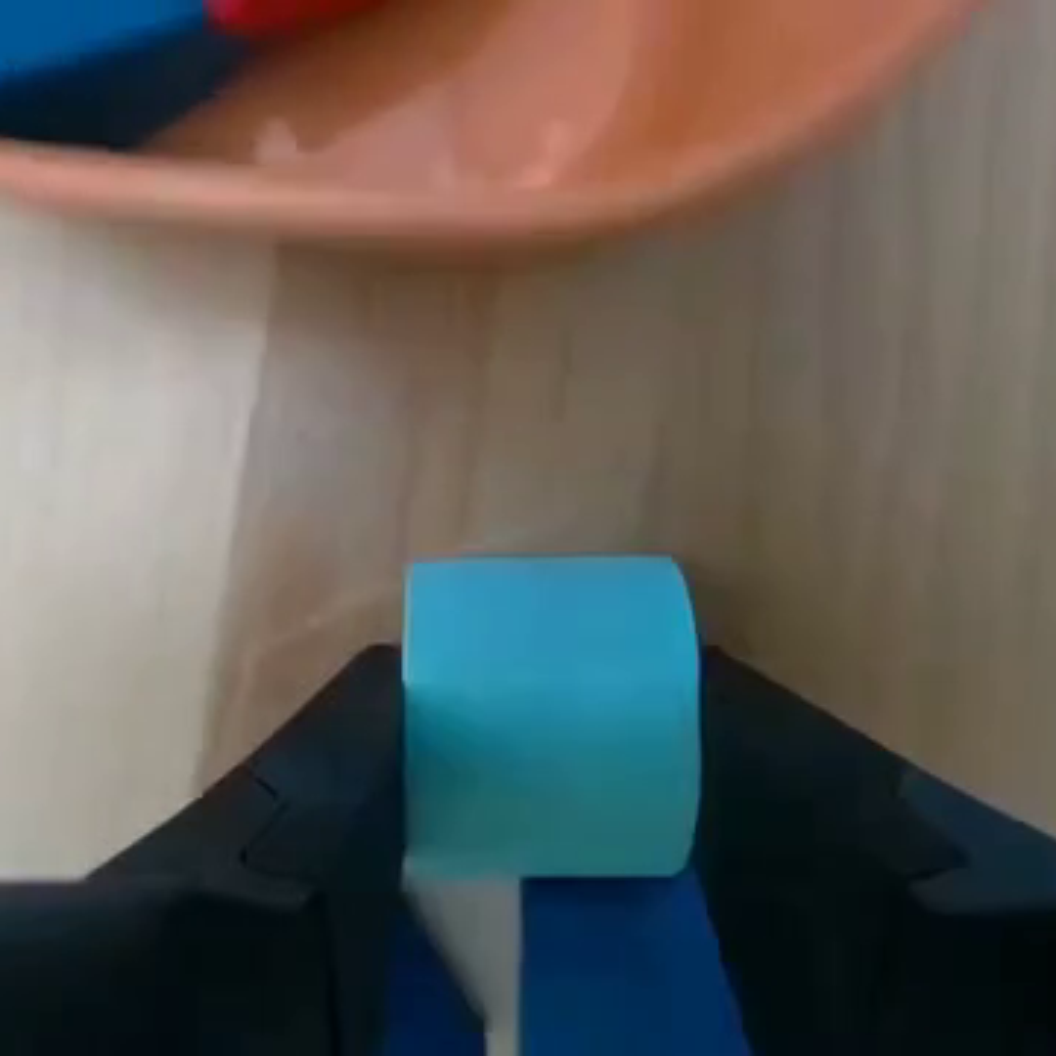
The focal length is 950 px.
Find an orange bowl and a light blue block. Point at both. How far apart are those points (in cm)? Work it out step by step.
Orange bowl: pixel (473, 121), depth ~ 10.6 cm
Light blue block: pixel (550, 640), depth ~ 9.6 cm
Offset across the image ~ 5.7 cm
Depth offset = 10.6 - 9.6 = 1.0 cm
Distance = sqrt(offset across the image**2 + depth offset**2) = sqrt(5.7**2 + 1.0**2) = 5.8 cm
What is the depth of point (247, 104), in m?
0.11
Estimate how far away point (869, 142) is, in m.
0.11
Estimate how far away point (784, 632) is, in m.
0.11
